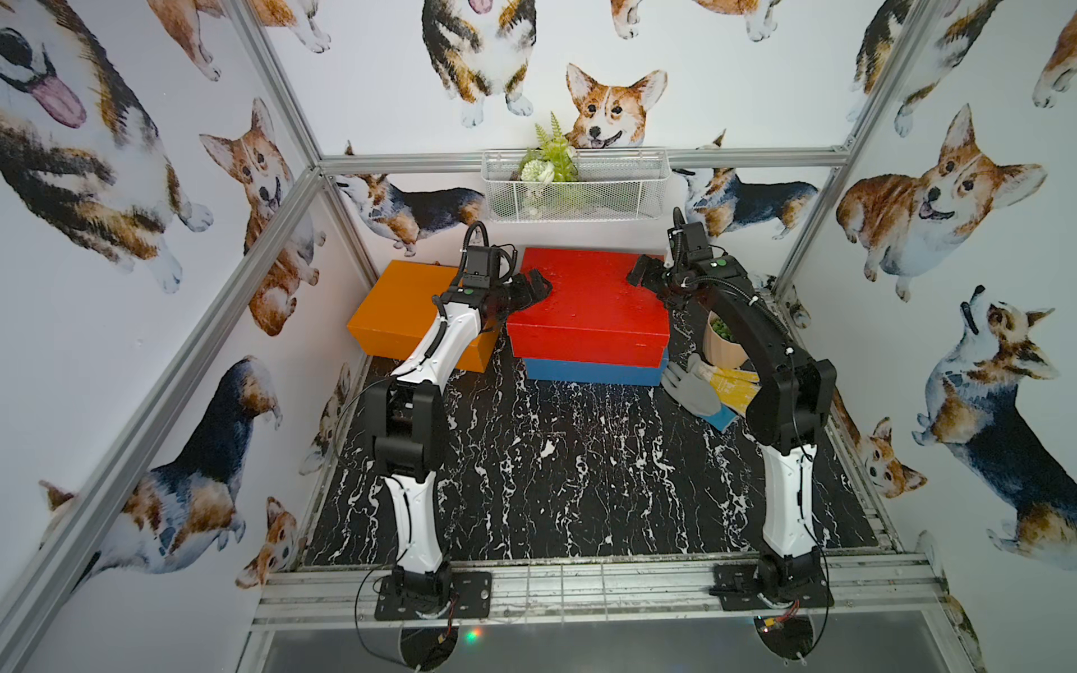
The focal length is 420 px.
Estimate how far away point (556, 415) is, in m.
0.987
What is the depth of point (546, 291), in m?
0.852
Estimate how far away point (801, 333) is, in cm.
120.2
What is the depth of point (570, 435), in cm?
96.4
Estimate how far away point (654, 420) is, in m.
0.980
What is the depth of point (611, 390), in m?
1.031
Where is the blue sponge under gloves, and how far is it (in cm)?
(724, 417), 97.4 cm
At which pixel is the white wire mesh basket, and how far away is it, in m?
(628, 184), 0.857 m
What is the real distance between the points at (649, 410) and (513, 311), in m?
0.408
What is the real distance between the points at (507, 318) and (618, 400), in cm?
34.3
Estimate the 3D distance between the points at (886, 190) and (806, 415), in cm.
60.2
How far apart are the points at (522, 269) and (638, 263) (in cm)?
27.9
